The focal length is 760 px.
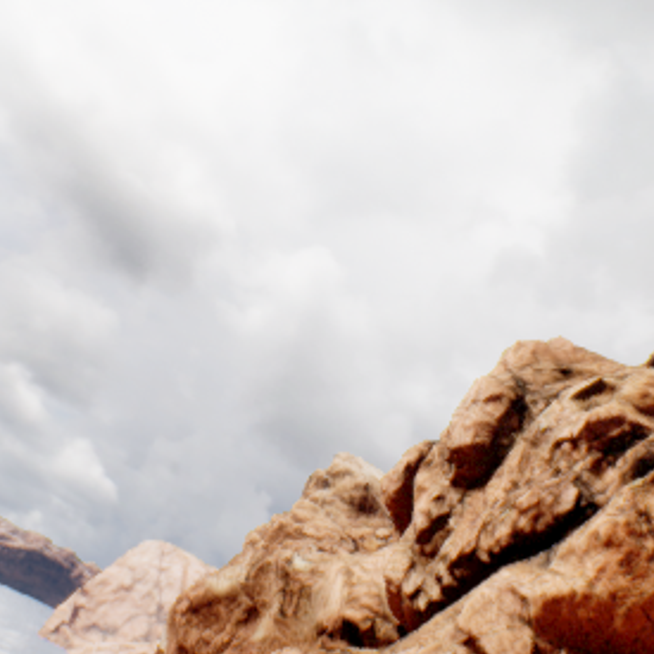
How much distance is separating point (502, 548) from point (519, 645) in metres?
3.29

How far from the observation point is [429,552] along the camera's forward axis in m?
26.2

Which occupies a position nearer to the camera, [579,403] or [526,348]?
[579,403]

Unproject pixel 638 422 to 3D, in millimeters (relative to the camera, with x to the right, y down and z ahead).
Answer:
(9667, 2860, 24728)

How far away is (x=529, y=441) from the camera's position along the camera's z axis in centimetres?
2561

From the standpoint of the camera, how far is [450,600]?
974 inches

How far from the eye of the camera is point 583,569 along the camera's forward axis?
2151cm

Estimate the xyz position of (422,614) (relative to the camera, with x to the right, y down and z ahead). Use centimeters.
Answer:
(297, 905, 2573)

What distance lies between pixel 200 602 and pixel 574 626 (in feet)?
72.0

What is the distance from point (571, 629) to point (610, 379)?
869 centimetres

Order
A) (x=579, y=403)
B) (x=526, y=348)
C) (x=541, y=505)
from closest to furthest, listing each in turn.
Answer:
(x=541, y=505) < (x=579, y=403) < (x=526, y=348)

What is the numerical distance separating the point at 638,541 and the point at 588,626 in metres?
2.61

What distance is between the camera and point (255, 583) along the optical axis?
121ft

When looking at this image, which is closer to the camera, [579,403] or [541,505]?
[541,505]

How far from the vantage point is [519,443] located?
2609cm

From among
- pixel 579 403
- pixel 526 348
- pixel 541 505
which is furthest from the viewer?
pixel 526 348

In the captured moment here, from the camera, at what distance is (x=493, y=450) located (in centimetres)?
2614

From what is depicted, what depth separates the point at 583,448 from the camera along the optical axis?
24.3 meters

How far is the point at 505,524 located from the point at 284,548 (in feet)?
55.1

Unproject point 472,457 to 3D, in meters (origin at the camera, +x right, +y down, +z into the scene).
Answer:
(4.73, 4.21, 26.07)

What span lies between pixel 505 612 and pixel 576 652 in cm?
193

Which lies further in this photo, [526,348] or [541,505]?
[526,348]

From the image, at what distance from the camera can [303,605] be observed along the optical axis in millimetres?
35006
